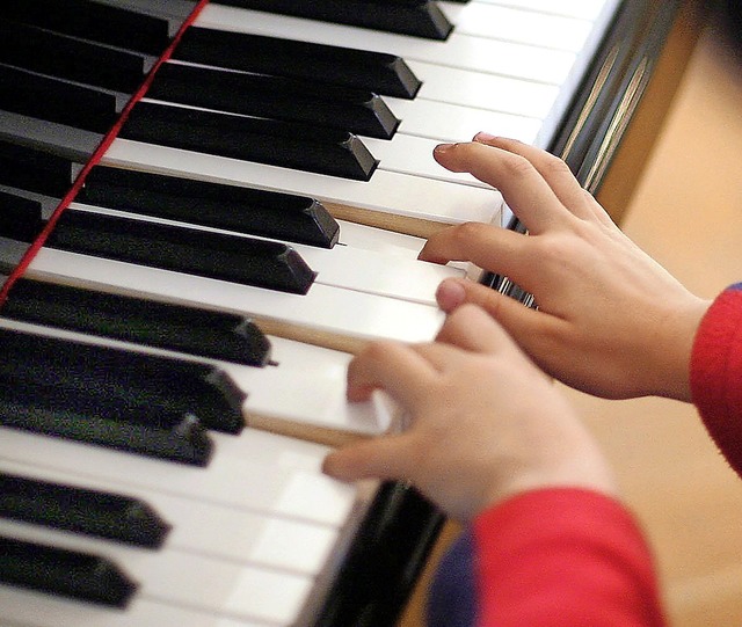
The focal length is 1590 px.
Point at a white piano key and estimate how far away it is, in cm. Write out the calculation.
Position in the image: (249, 300)
Endpoints: (30, 265), (437, 328)
Apparent size = √((437 − 30)² + (328 − 265)²) = 412 px
Physical size ≈ 13.4 cm
Depth = focal length × physical size / apparent size = 1590 × 13.4 / 412 = 51.7 cm
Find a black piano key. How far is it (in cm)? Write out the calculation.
Position in the image: (183, 249)
Endpoints: (56, 226), (313, 275)
Apparent size = √((313 − 56)² + (275 − 226)²) = 262 px
Physical size ≈ 8.7 cm
Depth = focal length × physical size / apparent size = 1590 × 8.7 / 262 = 52.8 cm
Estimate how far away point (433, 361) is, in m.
0.48
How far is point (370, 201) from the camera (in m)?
0.55
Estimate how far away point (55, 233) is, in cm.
54.2
